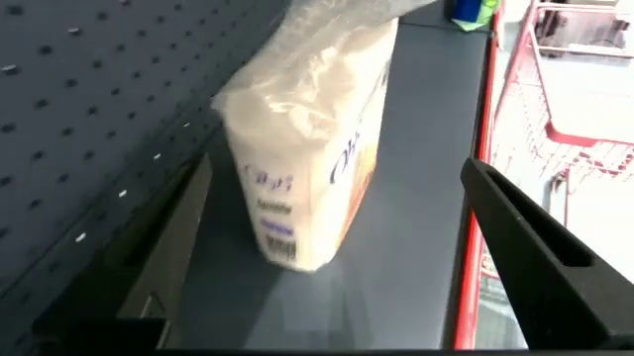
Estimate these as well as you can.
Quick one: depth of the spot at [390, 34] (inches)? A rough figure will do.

8 in

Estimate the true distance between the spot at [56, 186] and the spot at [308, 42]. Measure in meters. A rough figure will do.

0.22 m

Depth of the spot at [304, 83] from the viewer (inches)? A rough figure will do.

7 in

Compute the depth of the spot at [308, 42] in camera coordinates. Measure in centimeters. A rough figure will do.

19 cm

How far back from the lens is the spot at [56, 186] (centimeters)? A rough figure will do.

25 cm

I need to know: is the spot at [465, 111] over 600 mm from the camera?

no

